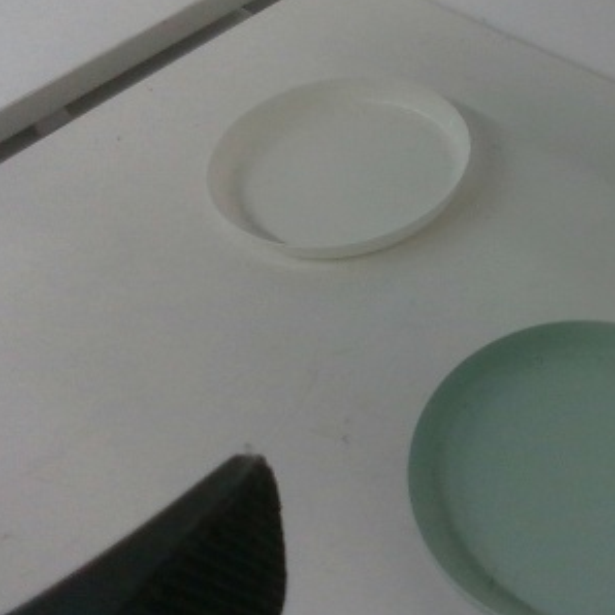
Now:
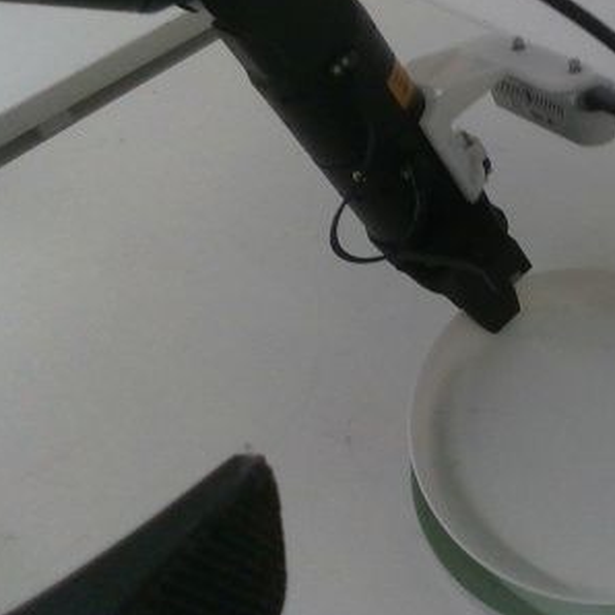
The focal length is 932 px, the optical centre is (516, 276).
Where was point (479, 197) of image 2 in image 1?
moved
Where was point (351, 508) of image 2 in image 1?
[349, 508]
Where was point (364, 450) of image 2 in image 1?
[362, 450]
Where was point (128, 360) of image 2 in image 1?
[126, 359]
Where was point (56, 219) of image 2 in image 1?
[53, 218]
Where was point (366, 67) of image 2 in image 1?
moved
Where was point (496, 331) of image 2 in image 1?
moved
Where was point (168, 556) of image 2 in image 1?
on the gripper
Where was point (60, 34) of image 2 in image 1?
[57, 30]
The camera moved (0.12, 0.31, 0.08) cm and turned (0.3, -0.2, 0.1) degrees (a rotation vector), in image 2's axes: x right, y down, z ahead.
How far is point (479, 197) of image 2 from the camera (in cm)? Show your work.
Match in image 1: it moved, so can't triangulate
Depth ≈ 44.2 cm
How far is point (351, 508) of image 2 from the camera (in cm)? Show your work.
Match in image 1: (349, 508)
Lens distortion: small
With the camera's turn undone = (349, 508) rotated by (-0.3, 0.2, -0.1) degrees = (353, 513)
Disparity in y = 513 - 508 = 5 px, too small to triangulate
Depth ≈ 49.6 cm
